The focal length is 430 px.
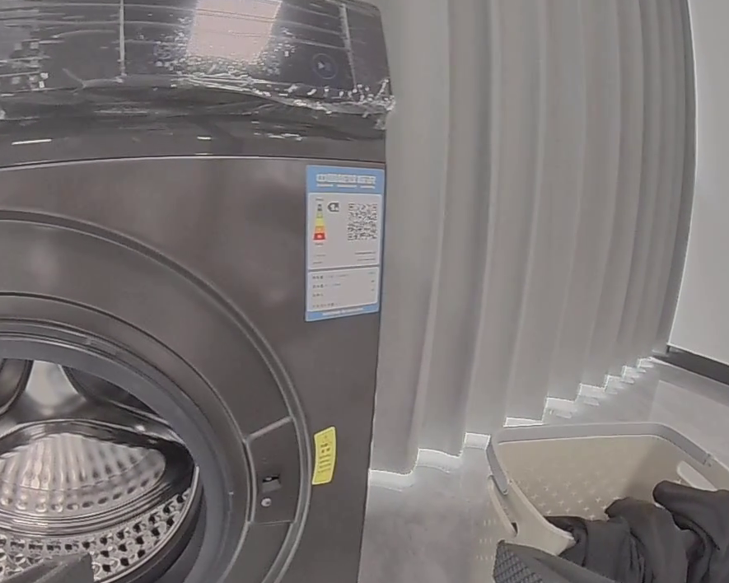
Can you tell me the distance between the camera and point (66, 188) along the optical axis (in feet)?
0.66

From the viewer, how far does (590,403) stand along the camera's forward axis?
155.7 centimetres

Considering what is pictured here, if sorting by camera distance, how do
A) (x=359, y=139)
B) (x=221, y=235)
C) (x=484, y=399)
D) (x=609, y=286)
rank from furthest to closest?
(x=609, y=286) → (x=484, y=399) → (x=359, y=139) → (x=221, y=235)

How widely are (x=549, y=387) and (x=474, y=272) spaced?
71.6 cm

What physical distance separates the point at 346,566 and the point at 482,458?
888 millimetres

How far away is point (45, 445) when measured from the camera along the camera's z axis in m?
0.46

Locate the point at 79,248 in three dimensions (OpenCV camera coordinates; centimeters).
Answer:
(-16.3, -2.9, 21.3)

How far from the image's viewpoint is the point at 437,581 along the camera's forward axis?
727 mm

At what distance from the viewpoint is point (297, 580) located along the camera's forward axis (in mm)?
355

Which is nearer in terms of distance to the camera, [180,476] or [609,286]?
[180,476]

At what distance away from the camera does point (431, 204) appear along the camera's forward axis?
0.91 meters

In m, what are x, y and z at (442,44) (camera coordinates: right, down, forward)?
(0.173, -0.508, 0.836)

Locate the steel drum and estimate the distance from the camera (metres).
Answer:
(44, 485), 0.446 metres

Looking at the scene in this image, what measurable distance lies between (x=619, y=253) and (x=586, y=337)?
0.34 m

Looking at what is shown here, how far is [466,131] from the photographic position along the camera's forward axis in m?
0.97

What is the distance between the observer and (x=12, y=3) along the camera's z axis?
6.39 inches

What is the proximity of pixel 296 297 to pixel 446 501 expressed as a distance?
2.914 feet

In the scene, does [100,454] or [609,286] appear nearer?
[100,454]
